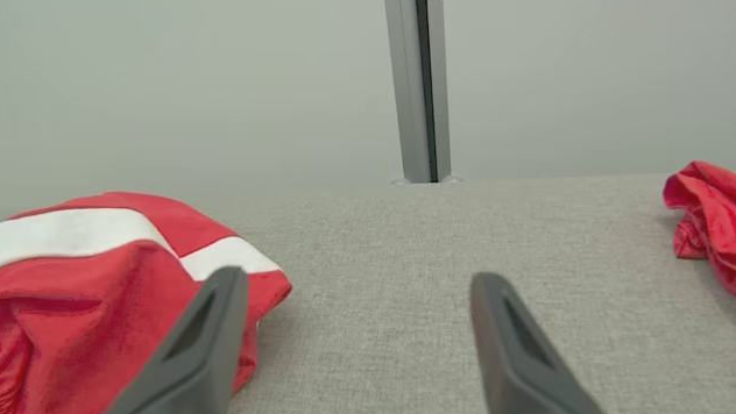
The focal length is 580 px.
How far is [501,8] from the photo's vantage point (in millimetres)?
668

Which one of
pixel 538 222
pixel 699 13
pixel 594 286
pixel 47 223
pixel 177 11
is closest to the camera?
pixel 47 223

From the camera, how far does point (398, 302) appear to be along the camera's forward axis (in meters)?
0.307

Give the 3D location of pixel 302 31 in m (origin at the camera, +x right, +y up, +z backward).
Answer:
(-0.083, 0.217, -0.723)

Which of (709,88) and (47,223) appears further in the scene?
(709,88)

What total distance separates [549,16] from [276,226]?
42.9 centimetres

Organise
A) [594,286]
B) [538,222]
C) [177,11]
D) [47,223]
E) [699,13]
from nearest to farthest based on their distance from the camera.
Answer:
[47,223] → [594,286] → [538,222] → [699,13] → [177,11]

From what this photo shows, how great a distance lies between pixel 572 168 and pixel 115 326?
2.108 ft

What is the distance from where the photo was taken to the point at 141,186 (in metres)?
0.874

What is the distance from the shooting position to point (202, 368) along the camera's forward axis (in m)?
0.080

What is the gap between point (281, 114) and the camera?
2.554ft

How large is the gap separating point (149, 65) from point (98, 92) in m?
0.100

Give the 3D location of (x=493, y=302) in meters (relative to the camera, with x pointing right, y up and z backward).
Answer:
(0.021, -0.016, -0.093)

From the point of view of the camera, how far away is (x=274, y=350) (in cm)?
28.3

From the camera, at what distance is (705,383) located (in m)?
0.233

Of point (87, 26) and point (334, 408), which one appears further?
point (87, 26)

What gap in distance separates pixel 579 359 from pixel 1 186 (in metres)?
1.000

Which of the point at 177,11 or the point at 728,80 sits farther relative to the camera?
the point at 177,11

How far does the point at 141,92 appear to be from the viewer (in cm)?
80.8

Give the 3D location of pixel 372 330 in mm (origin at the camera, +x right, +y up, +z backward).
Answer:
(1, -63, -287)

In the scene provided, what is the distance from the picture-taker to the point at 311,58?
0.736 m

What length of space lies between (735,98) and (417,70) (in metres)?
0.368

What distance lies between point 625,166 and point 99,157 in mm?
753
